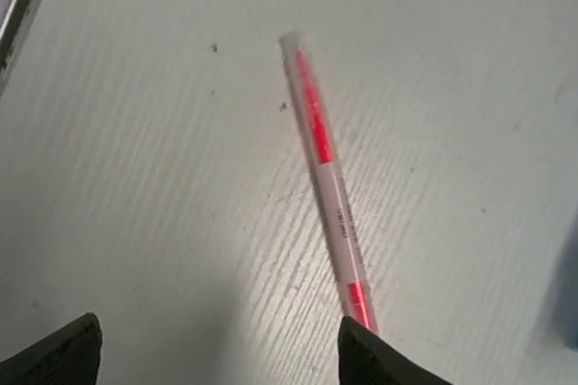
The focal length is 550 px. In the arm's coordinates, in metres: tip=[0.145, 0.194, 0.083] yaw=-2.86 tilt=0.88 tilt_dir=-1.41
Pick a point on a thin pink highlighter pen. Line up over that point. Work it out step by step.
Thin pink highlighter pen: pixel (315, 130)
Where the gripper would land: (199, 308)
Error right in the picture ≈ 0.044 m
Error up in the picture ≈ 0.070 m
Picture right, in the arm's axes = (cos(yaw), sin(yaw)) = (cos(-2.86), sin(-2.86)) = (-0.961, -0.278)
Picture up, in the arm's axes = (-sin(yaw), cos(yaw)) = (0.278, -0.961)
Move = error right · picture right + error up · picture up = 0.044 · (-0.961, -0.278) + 0.070 · (0.278, -0.961) = (-0.023, -0.080) m
Goal = tip + move = (0.145, 0.194) + (-0.023, -0.080) = (0.122, 0.114) m
Length of the move = √((-0.023)² + (-0.080)²) = 0.083 m
Lined up already (within 0.02 m)? 0.083 ≥ 0.02, so no
